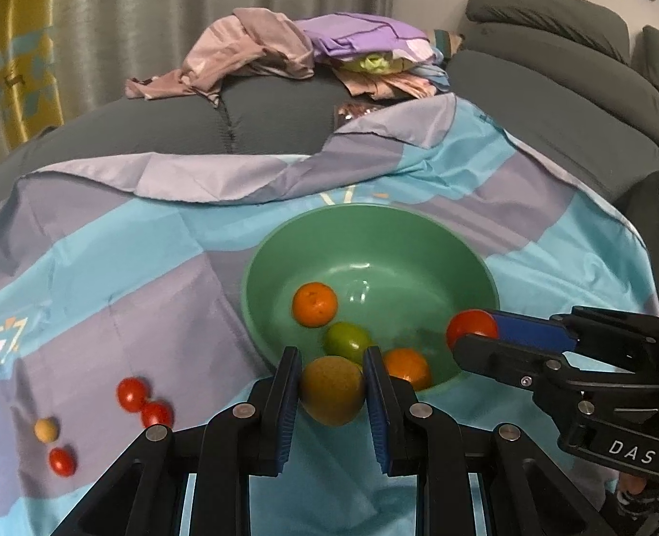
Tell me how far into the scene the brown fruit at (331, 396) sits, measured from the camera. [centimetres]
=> 9.6cm.
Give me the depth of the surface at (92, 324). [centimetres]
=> 23.5cm.
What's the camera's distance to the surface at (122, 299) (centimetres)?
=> 25.6cm.
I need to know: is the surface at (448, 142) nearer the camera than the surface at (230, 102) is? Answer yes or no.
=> No.
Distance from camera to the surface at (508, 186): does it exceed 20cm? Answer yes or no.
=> Yes.
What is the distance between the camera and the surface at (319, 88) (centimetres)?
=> 53.8cm.
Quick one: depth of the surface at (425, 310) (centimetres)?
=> 28.9cm.
